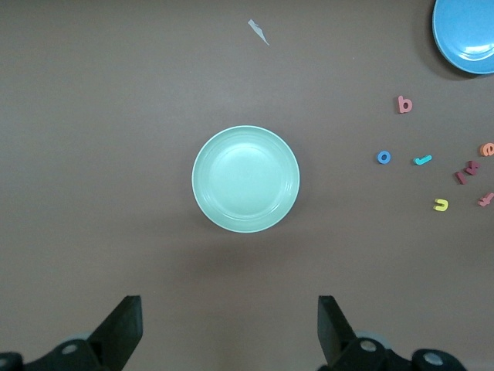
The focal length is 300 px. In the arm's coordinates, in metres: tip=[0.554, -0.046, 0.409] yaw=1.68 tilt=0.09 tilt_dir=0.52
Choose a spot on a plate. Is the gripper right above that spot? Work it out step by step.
Plate: at (245, 174)
Where the gripper would land: (236, 185)
Offset right in the picture ≈ 0.018 m
Offset up in the picture ≈ 0.020 m
Picture right, in the arm's axes = (cos(yaw), sin(yaw)) = (cos(1.68), sin(1.68)) = (-0.109, 0.994)
Picture up, in the arm's axes = (-sin(yaw), cos(yaw)) = (-0.994, -0.109)
Move = offset right · picture right + offset up · picture up = 0.018 · (-0.109, 0.994) + 0.020 · (-0.994, -0.109) = (-0.022, 0.016) m
Goal = tip + move = (0.554, -0.046) + (-0.022, 0.016) = (0.532, -0.030) m
Length of the move = √((-0.022)² + 0.016²) = 0.027 m
Lined up (within 0.02 m)? 0.027 ≥ 0.02, so no
